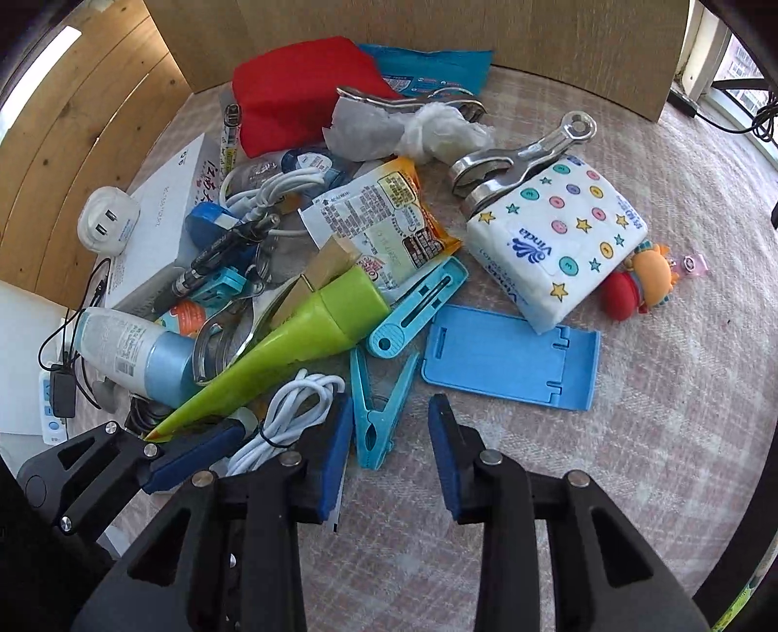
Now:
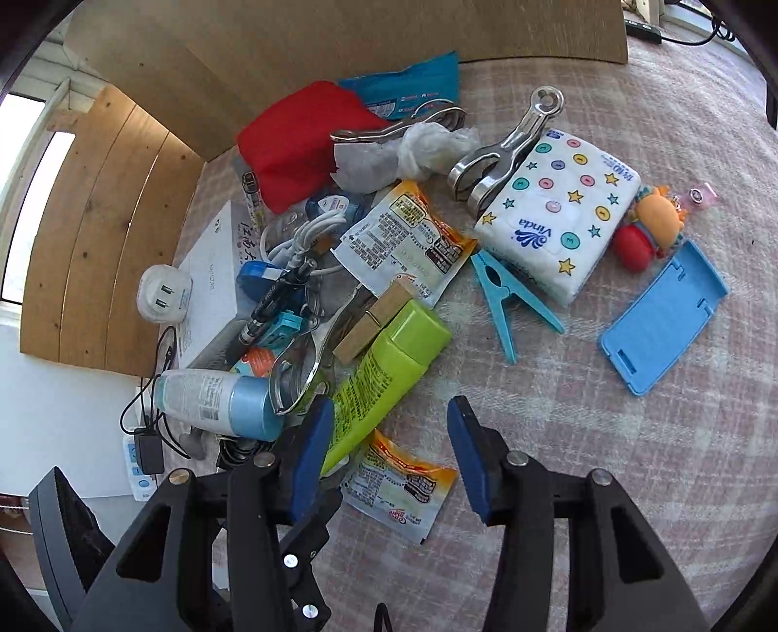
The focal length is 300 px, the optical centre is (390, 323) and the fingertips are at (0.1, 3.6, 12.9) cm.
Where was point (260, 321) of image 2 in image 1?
[200, 273]
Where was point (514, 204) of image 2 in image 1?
[518, 212]
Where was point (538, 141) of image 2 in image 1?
[557, 160]
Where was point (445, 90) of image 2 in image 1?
[467, 84]
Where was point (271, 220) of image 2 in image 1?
[241, 163]
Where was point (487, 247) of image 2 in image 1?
[474, 249]
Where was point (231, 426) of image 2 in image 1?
[145, 385]
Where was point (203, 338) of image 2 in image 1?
[135, 278]
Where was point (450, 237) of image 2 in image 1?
[433, 230]
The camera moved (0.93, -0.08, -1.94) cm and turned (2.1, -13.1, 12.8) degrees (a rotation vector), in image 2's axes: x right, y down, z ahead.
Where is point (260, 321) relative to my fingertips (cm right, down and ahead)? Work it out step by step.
In image 1: (200, 273)
Lens distortion: too large to triangulate
Depth by eye: about 17.2 cm
Right of the camera: about -7.9 cm
Down from the camera: about -0.1 cm
Offset = (right, down, depth) - fingertips = (-7.9, -0.1, 17.2) - (0.1, 3.6, 12.9) = (-8.0, -3.7, 4.3) cm
Between the fingers? no
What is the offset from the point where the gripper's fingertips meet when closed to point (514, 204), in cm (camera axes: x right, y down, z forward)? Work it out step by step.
In image 1: (518, 212)
Lens distortion: significant, but it mostly cancels in the depth
Without the rotation = (518, 212) rotated by (-2.1, 13.1, -12.8) degrees = (574, 175)
Disparity in x = 574 - 514 = 60 px
Pixels from centre = 574 - 390 = 184 px
Depth = (focal length * move right - pixels from centre * move ahead) / disparity = (300 * 0.93 - 184 * (-1.94)) / 60 = (279 - (-356.96)) / 60 = 635.96 / 60 = 10.6 cm
Right of the camera: about 5.0 cm
Down from the camera: about -4.8 cm
Offset = (right, down, depth) - fingertips = (5.0, -4.8, 10.6) - (0.1, 3.6, 12.9) = (4.9, -8.4, -2.3) cm
Between the fingers? no
